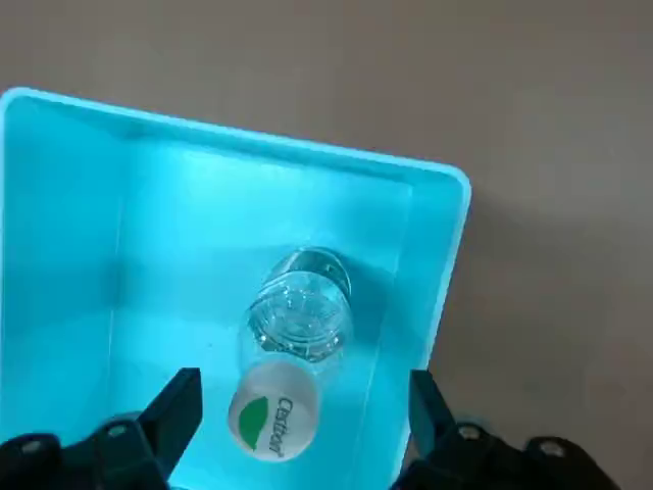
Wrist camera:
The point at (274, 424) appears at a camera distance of 13.6 cm.
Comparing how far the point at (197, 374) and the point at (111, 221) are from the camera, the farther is the point at (111, 221).
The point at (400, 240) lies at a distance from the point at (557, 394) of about 18.5 cm.
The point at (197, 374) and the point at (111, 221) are 20.5 cm apart.
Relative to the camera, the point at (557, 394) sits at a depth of 32.3 cm.
